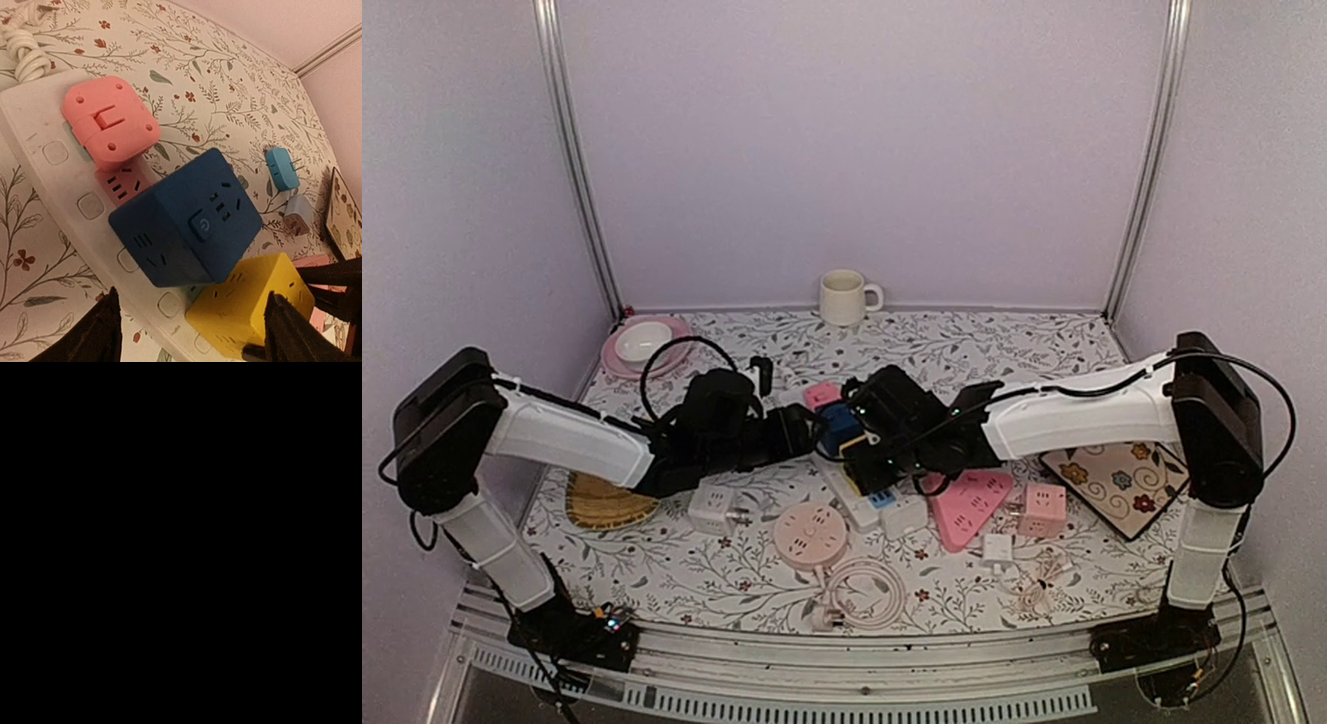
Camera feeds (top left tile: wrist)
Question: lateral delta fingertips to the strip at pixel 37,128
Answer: Left: 101 millimeters

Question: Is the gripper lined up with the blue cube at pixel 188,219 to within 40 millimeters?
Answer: Yes

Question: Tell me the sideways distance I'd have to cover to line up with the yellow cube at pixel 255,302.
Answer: Right: 34 millimeters

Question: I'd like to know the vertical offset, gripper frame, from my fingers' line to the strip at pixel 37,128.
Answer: Up: 54 millimeters

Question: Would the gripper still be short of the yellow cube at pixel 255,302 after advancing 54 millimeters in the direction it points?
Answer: No

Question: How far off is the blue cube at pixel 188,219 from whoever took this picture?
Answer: About 120 millimeters

